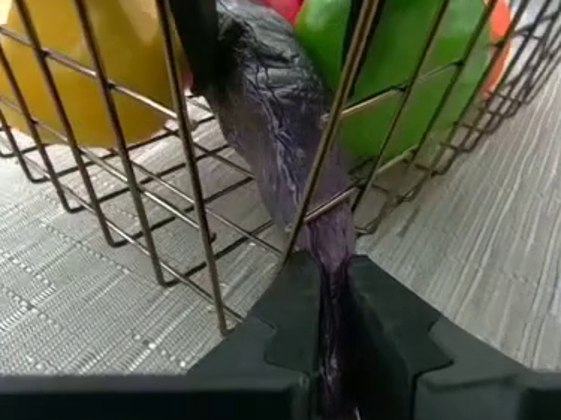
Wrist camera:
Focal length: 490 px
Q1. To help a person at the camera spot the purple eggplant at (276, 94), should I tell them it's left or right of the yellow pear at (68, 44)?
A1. Right

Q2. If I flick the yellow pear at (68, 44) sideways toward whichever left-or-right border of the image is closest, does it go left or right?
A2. Left

